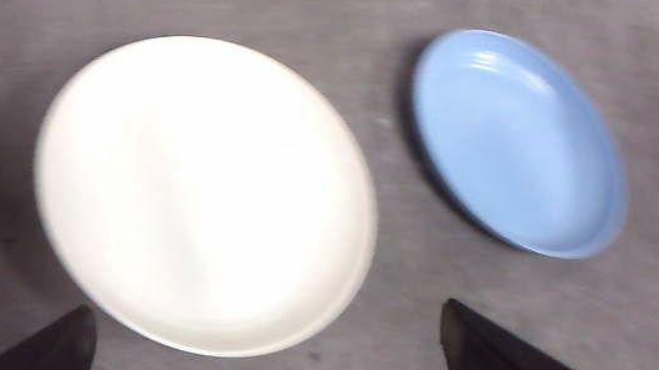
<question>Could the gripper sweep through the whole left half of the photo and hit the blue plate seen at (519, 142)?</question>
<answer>no</answer>
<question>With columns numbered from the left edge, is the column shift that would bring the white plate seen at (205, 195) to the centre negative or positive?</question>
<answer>positive</answer>
